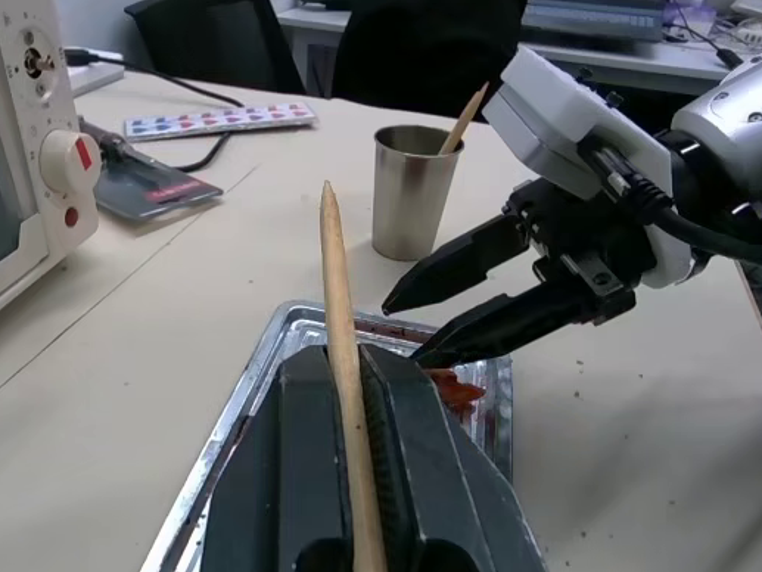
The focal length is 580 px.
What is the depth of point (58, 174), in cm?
34.8
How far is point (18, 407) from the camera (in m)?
0.336
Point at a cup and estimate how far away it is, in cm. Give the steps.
Location: (413, 176)
Endpoints: (375, 192), (447, 194)
Size in pixels = sqrt((447 - 375)^2 + (194 - 192)^2) = 72 px
Real size: about 5.4 cm
Depth = focal length * real size / size in pixels = 580 * 5.4 / 72 = 43.5 cm
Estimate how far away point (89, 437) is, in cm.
31.8
